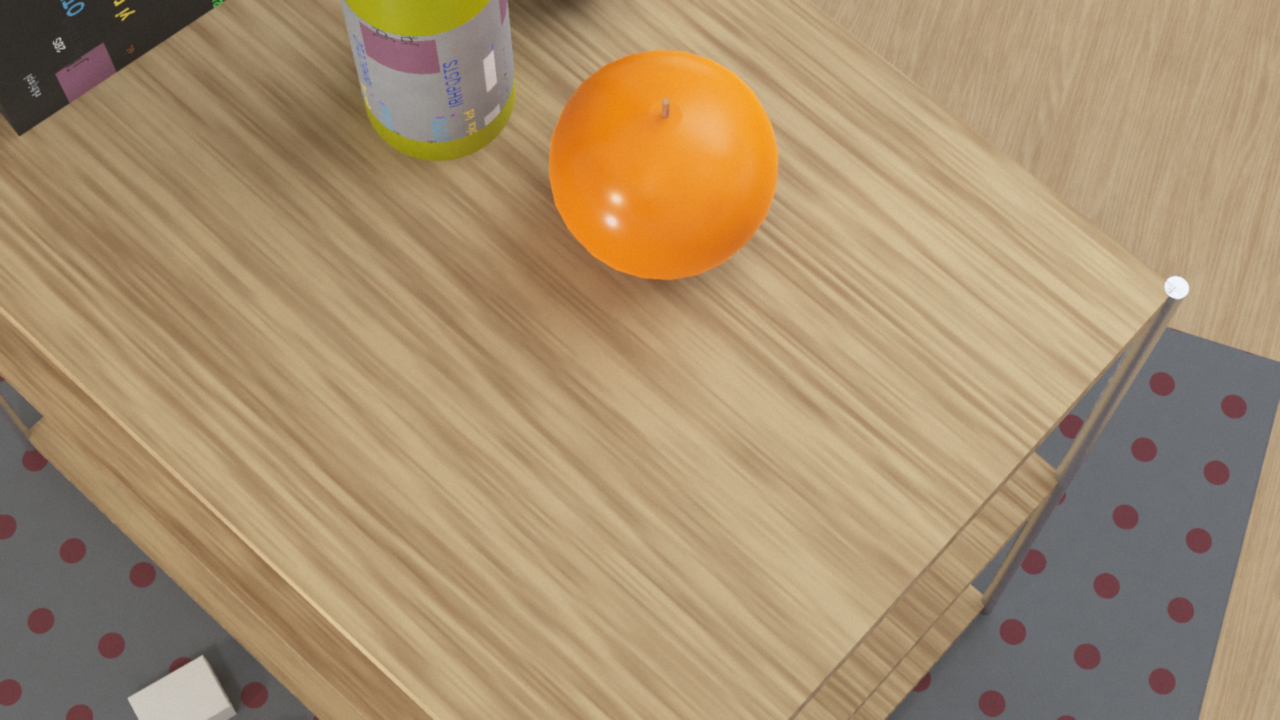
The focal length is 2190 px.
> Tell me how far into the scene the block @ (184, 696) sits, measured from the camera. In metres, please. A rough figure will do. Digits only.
1.2
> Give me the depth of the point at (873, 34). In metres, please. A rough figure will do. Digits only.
2.1
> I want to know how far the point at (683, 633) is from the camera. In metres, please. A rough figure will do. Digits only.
0.7
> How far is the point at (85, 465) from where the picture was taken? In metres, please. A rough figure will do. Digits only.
1.2
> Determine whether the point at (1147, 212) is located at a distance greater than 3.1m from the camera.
no
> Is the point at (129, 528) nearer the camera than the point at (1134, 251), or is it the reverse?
point at (129, 528)
